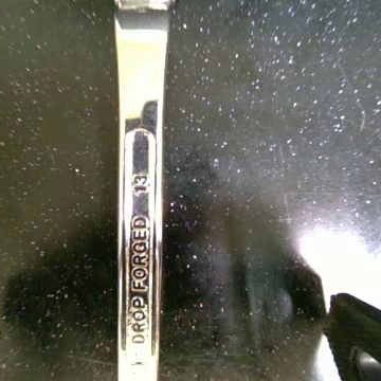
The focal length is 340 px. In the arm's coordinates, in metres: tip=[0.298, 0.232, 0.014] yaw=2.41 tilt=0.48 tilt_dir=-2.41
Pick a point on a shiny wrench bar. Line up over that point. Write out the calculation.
Shiny wrench bar: at (142, 213)
Spot straight below the gripper: (154, 312)
Gap right in the image ≈ -0.004 m
Gap up in the image ≈ 0.029 m
Image right, in the arm's axes = (cos(yaw), sin(yaw)) = (cos(2.41), sin(2.41)) = (-0.744, 0.668)
Image up, in the arm's axes = (-sin(yaw), cos(yaw)) = (-0.668, -0.744)
Move = gap right · image right + gap up · image up = -0.004 · (-0.744, 0.668) + 0.029 · (-0.668, -0.744) = (-0.016, -0.024) m
Goal = tip + move = (0.298, 0.232) + (-0.016, -0.024) = (0.282, 0.208) m
Distance to move = √((-0.016)² + (-0.024)²) = 0.029 m
Lined up before moving (within 0.02 m)? 0.029 ≥ 0.02, so no
